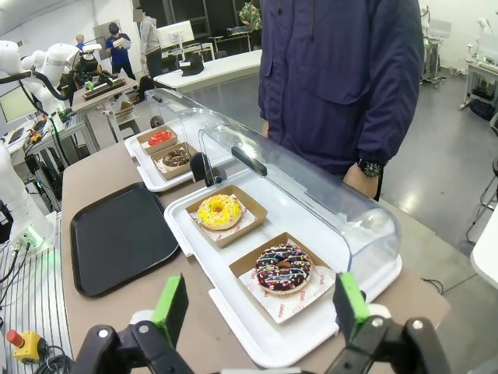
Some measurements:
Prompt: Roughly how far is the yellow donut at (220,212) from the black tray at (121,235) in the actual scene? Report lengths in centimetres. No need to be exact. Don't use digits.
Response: Twenty-six centimetres.

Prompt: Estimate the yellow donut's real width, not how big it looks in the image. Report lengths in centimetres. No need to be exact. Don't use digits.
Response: Nine centimetres.

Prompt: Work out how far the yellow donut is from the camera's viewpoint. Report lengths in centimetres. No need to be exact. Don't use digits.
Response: Fifty-nine centimetres.

